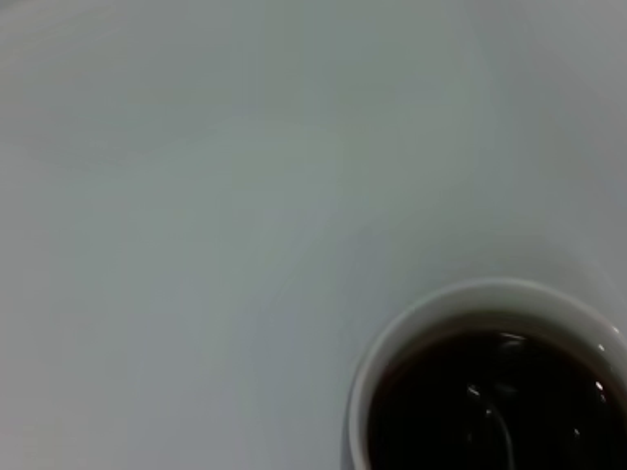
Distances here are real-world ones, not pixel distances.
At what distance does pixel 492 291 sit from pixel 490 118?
11.5 centimetres

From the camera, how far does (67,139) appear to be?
1.292ft

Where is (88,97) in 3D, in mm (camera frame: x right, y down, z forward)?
(-90, -56, 401)

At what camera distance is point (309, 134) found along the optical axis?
383 millimetres

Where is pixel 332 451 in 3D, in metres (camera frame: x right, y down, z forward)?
(0.006, 0.072, 0.332)

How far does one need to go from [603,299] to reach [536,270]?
0.03 m

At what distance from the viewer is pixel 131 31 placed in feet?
1.35

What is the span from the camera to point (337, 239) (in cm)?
36.4

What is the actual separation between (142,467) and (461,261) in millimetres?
130

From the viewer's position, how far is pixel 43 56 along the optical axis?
0.41 m

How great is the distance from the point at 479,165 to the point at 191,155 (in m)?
0.11

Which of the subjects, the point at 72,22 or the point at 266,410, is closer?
the point at 266,410

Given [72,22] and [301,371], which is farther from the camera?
[72,22]

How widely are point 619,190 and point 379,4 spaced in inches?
4.92

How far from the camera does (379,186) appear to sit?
0.37 metres

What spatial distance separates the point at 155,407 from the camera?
34.5 cm

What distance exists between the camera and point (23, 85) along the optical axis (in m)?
0.41

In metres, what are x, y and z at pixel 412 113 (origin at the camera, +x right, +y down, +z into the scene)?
(0.039, -0.048, 0.383)

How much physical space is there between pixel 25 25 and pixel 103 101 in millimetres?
55

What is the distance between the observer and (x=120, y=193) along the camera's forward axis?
0.38 metres
